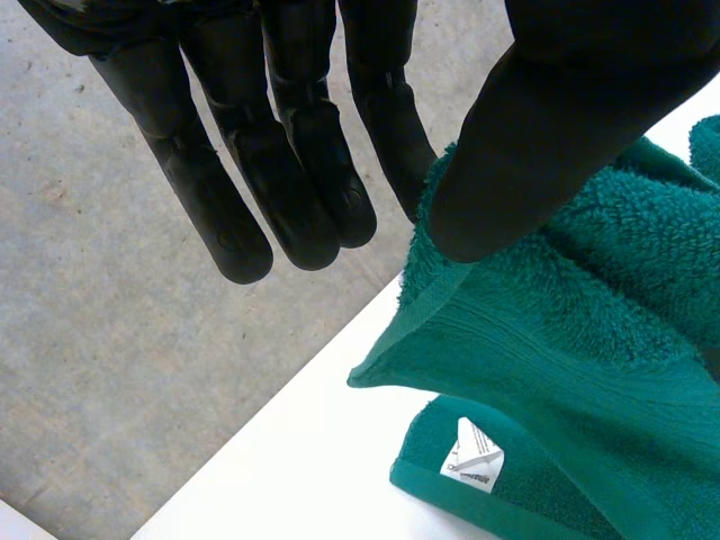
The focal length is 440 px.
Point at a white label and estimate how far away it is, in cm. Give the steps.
Location: (473, 455)
Endpoints: (465, 481), (484, 433)
Apparent span = sqrt((484 - 465)**2 + (481 - 433)**2) = 52 px
Real span ~ 3.5 cm
Depth = focal length * real span / apparent span = 440 * 3.5 / 52 = 29.6 cm
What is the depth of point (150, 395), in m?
0.623
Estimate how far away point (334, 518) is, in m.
0.353
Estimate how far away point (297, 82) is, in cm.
13.4
